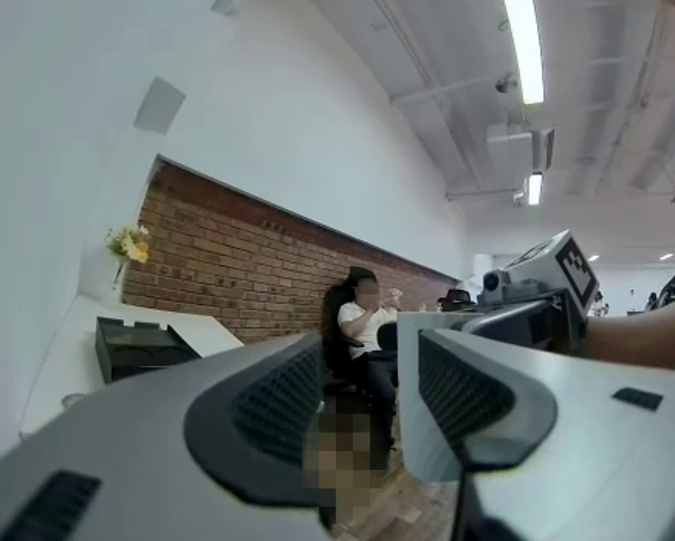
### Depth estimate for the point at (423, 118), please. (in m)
~2.20 metres

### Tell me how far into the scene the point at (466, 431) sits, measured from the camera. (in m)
~0.07 metres

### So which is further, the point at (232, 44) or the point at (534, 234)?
The point at (534, 234)

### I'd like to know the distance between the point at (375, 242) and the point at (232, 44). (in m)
~1.81 metres

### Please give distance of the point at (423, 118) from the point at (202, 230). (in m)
~2.51 metres

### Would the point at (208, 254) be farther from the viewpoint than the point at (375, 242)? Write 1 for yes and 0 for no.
0

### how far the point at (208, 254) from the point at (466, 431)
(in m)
~1.36 metres

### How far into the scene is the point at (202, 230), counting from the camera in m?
~1.16 metres

